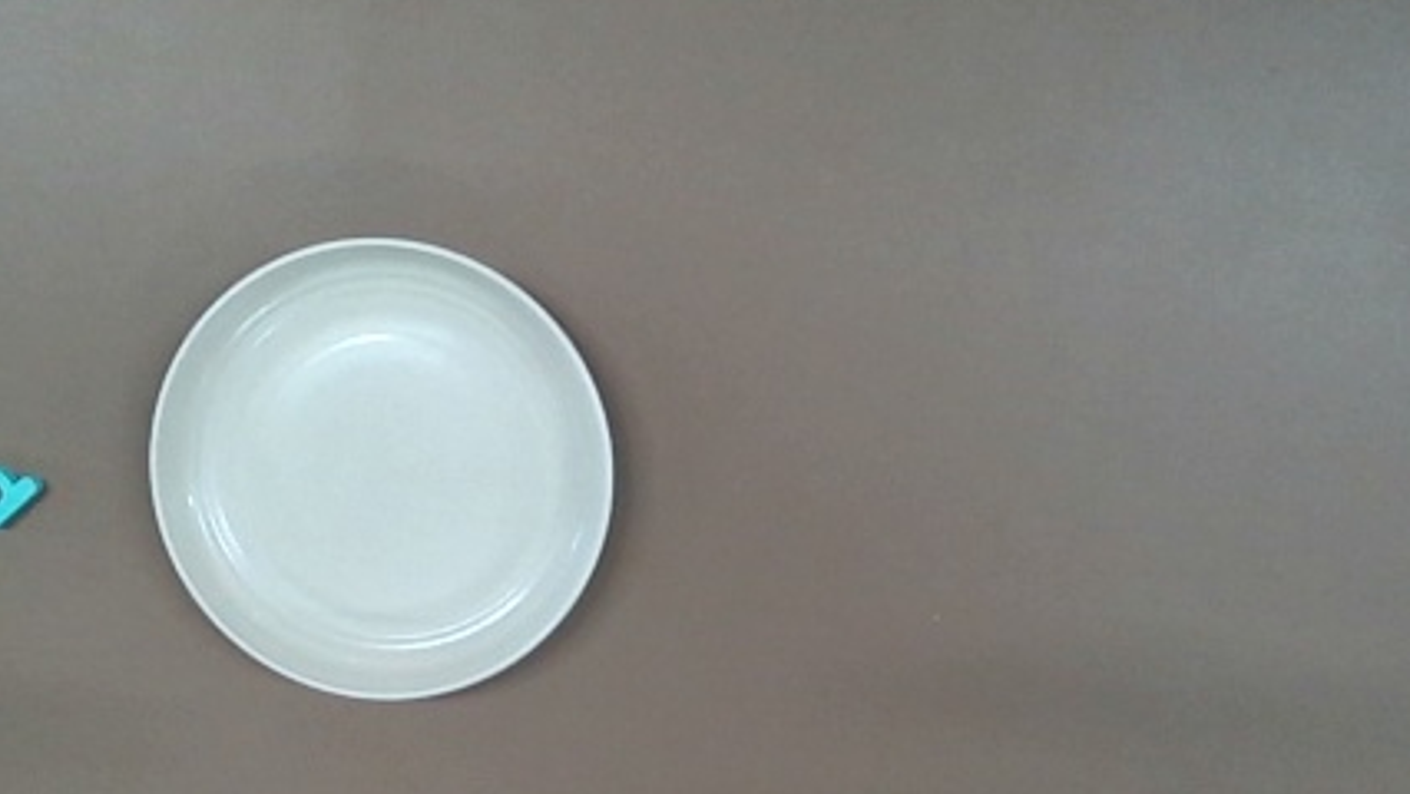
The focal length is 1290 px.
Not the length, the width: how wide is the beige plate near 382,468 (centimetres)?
I'd say 19.9 centimetres.
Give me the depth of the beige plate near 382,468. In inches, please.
Approximately 22.4 inches.
